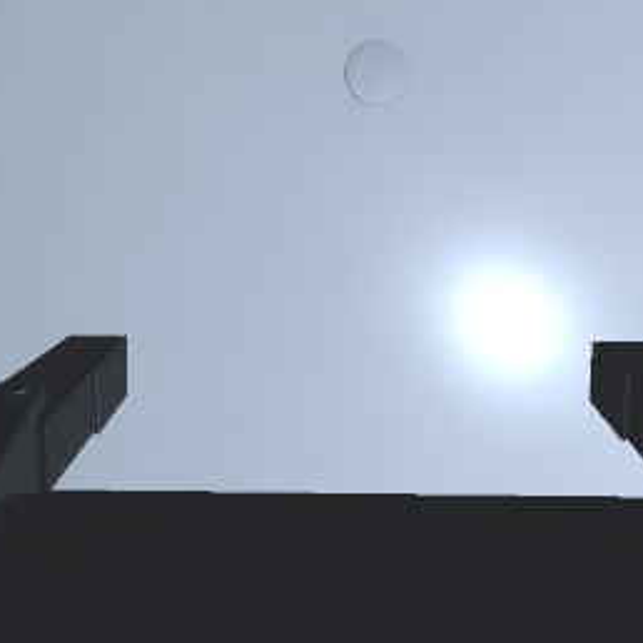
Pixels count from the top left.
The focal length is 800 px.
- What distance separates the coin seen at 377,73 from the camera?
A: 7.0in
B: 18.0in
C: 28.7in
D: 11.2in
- D
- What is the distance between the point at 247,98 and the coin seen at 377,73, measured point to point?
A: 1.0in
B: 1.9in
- B
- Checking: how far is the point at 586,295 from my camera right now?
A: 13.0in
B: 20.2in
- A
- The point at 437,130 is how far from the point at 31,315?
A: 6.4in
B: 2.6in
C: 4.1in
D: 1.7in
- A
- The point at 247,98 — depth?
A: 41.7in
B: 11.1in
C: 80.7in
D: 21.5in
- B
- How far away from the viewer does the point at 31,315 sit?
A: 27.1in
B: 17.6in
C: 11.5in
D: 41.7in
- C
